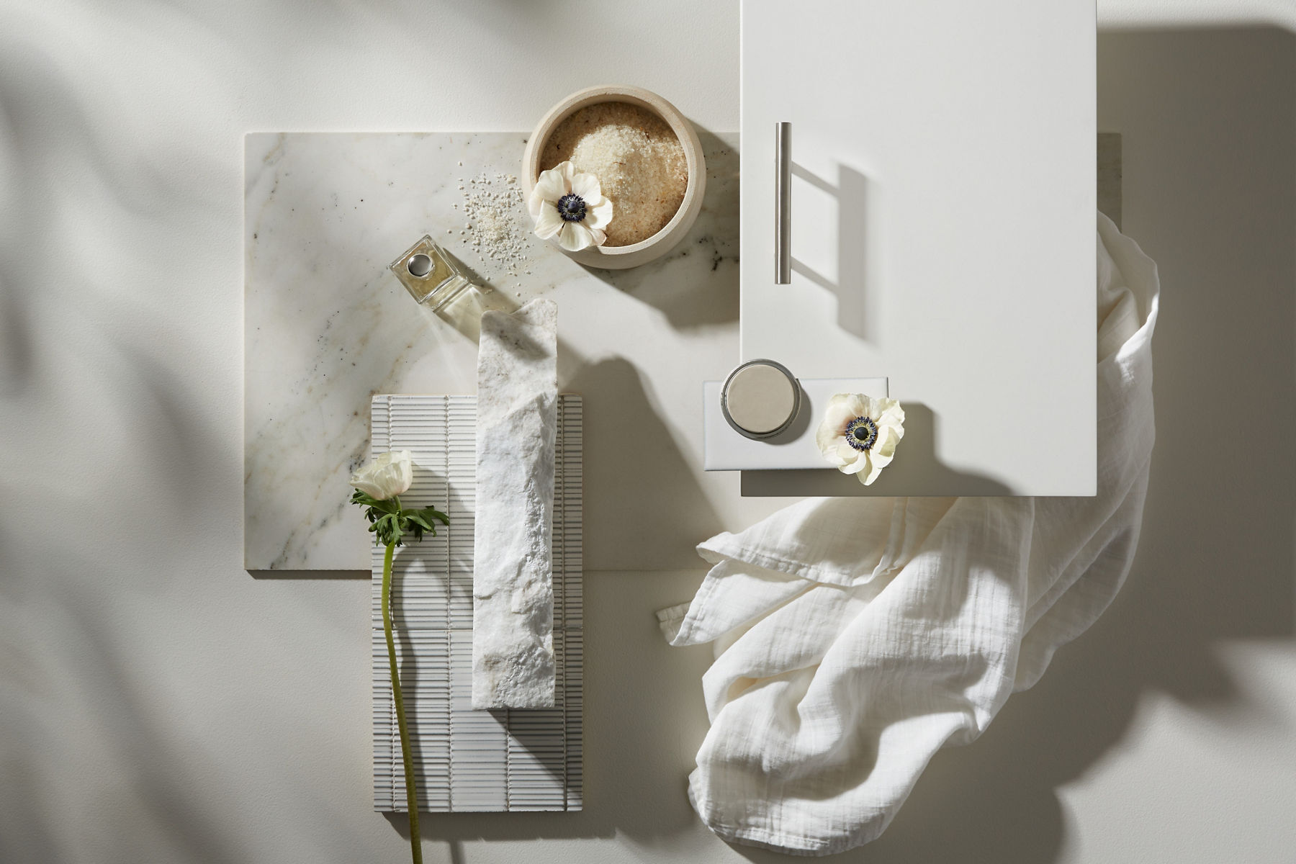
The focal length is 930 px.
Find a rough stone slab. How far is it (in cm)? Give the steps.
Position in the image: (516, 508)
Edge pixels: (508, 706), (524, 306)
Size in the image = √((524 − 508)² + (706 − 306)²) = 400 px
Real size ≈ 26.0 cm
Depth = focal length × real size ÷ size in the image = 930 × 26.0 ÷ 400 = 60.5 cm
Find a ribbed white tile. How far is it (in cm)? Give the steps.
Position in the image: (445, 631)
Edge pixels: (460, 398), (484, 810)
Size in the image = √((484 − 460)² + (810 − 398)²) = 413 px
Real size ≈ 28.9 cm
Depth = focal length × real size ÷ size in the image = 930 × 28.9 ÷ 413 = 65.1 cm
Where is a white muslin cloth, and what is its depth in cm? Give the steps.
Position in the image: (907, 614)
Edge pixels: (700, 811), (1156, 309)
Size in the image = √((1156 − 700)² + (811 − 309)²) = 678 px
Real size ≈ 44.5 cm
Depth = focal length × real size ÷ size in the image = 930 × 44.5 ÷ 678 = 61.0 cm
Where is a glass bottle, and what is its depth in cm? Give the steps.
Position in the image: (429, 273)
Edge pixels: (405, 250), (453, 298)
Size in the image = √((453 − 405)² + (298 − 250)²) = 68 px
Real size ≈ 4.7 cm
Depth = focal length × real size ÷ size in the image = 930 × 4.7 ÷ 68 = 64.3 cm
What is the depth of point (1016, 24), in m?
0.496
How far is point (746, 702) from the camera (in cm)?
62.2
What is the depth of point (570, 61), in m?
0.663
